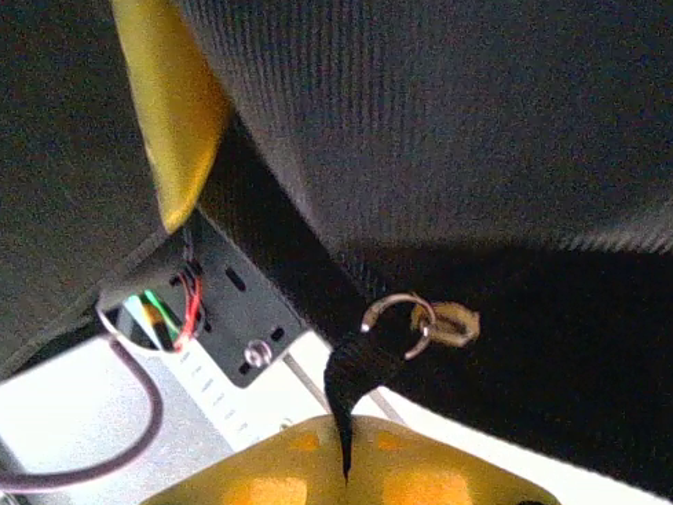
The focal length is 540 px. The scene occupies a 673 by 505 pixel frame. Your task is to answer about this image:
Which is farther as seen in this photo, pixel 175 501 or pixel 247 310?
pixel 247 310

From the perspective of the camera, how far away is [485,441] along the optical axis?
240 millimetres

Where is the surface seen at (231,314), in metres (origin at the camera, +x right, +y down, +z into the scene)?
(-0.056, 0.033, 0.290)

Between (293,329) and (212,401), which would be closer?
(293,329)

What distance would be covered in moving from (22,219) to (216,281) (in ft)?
0.73

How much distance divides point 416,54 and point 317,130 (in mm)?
16

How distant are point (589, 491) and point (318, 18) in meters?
0.23

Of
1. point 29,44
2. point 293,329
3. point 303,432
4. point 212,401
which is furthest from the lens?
point 212,401

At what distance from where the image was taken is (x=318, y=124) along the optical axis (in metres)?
0.07

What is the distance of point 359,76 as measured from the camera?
0.06 meters

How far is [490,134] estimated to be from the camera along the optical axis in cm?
6.3

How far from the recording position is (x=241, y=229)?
106 millimetres

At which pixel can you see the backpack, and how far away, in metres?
[514, 72], 0.059 metres

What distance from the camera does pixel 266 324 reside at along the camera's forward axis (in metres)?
0.28

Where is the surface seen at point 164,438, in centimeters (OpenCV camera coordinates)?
(-11.7, 12.6, 36.8)

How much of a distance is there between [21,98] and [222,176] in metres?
0.04

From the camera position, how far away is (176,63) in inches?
2.84

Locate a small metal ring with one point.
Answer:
[402,317]

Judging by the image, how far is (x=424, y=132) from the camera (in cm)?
6.5
